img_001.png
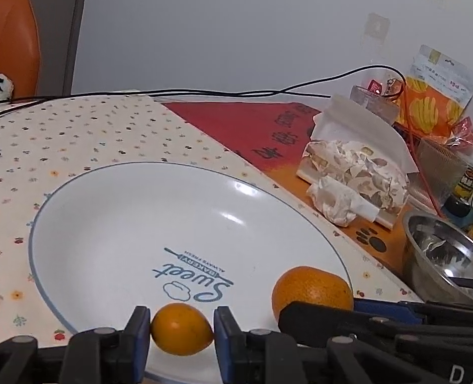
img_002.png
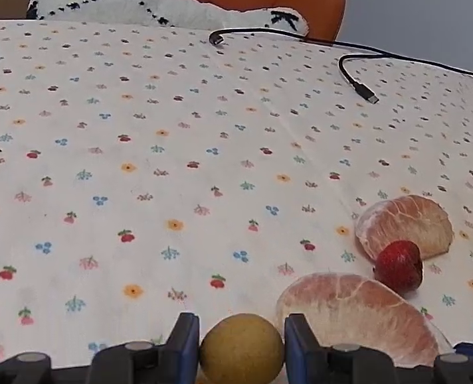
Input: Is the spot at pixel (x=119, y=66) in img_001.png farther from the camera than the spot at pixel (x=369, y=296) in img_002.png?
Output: yes
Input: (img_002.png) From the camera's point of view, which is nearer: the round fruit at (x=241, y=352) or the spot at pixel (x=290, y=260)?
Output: round fruit at (x=241, y=352)
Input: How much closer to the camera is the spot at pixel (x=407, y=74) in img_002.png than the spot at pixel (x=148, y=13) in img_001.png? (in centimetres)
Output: 69.5
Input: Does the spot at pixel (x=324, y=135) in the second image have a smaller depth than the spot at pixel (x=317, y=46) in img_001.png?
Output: yes
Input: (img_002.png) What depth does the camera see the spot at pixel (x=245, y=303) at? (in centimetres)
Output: 20.4
